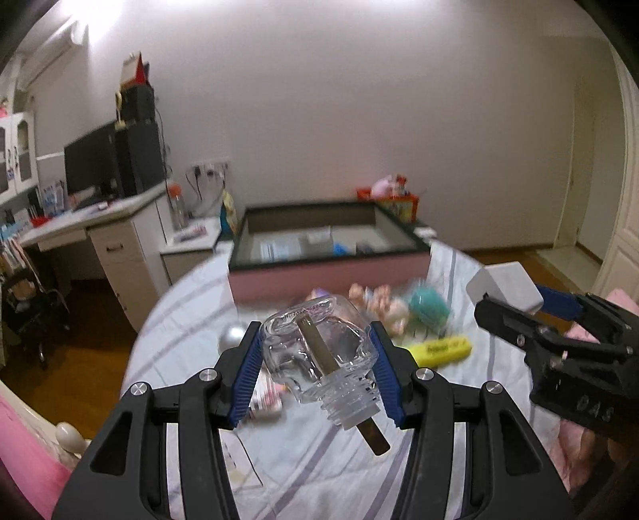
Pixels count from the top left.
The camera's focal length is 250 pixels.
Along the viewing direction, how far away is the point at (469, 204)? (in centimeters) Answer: About 160.3 centimeters from the camera.
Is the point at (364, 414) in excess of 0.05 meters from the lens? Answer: Yep
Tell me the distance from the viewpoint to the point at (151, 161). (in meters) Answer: Roughly 1.019 meters.
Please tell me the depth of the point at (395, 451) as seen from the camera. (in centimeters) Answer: Roughly 14.5 centimeters.
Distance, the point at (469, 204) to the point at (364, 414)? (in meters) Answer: I get 1.998 meters.
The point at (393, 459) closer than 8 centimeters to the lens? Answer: Nope
